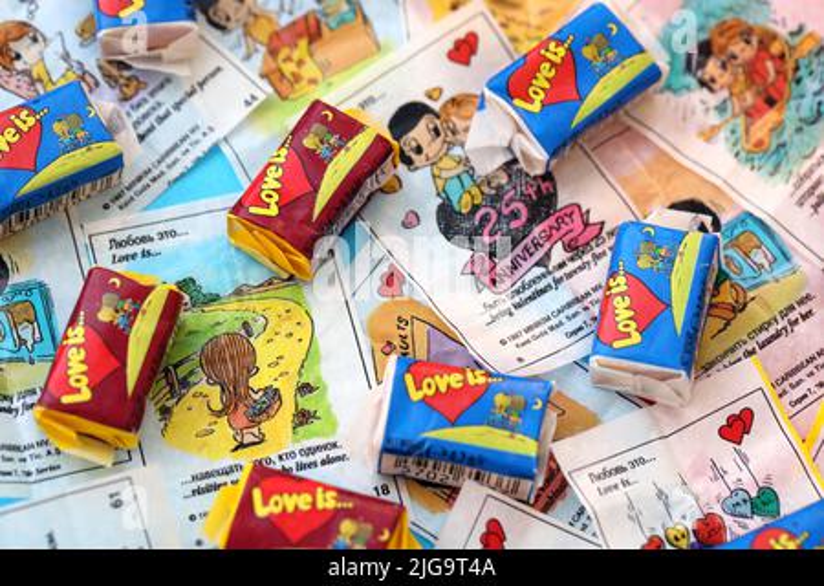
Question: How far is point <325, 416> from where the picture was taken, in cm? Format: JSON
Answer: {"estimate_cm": 23.0}

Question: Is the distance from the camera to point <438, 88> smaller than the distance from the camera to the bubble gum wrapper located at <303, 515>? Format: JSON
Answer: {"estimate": false}

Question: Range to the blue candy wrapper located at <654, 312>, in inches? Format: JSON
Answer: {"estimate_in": 8.9}

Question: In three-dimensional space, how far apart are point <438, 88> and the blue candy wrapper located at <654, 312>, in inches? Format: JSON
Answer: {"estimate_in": 2.0}

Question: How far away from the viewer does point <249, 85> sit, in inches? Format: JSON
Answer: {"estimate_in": 9.8}

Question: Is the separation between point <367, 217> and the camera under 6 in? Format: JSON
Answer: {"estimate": false}

